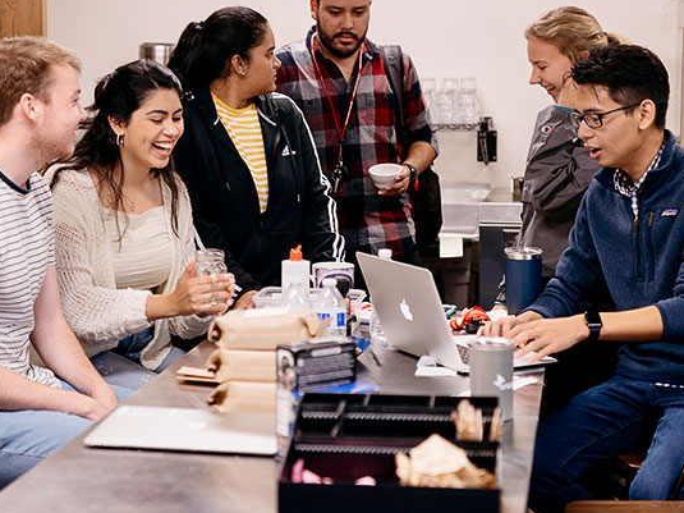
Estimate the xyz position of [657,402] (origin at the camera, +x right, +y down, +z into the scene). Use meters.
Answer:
(0.73, 0.34, 2.71)

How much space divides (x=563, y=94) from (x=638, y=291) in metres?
0.72

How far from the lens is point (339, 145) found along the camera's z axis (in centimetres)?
399

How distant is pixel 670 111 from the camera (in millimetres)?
5093

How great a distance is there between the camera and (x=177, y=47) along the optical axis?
3.51 meters

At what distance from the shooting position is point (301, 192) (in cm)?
347

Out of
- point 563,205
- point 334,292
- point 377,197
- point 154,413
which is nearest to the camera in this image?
point 154,413

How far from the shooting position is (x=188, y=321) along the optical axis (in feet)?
10.0

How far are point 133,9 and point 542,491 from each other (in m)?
3.51

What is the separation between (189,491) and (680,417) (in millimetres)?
1365

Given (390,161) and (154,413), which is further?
(390,161)

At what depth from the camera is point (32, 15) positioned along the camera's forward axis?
16.1 ft

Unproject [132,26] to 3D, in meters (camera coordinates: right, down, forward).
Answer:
(-0.96, -1.06, 5.47)

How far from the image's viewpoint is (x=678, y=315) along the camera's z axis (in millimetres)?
2590

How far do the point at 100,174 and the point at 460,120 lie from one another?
2.40m

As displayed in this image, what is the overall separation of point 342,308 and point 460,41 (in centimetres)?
290

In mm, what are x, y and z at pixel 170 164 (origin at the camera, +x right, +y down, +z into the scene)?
(-451, -242, 3129)

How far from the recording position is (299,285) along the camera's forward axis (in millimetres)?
2670

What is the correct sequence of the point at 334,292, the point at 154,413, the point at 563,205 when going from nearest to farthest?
the point at 154,413 → the point at 334,292 → the point at 563,205

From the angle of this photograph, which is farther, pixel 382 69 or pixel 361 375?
pixel 382 69

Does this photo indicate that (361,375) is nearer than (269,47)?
Yes

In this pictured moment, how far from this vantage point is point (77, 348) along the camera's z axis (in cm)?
271

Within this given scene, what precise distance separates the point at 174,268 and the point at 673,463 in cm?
133
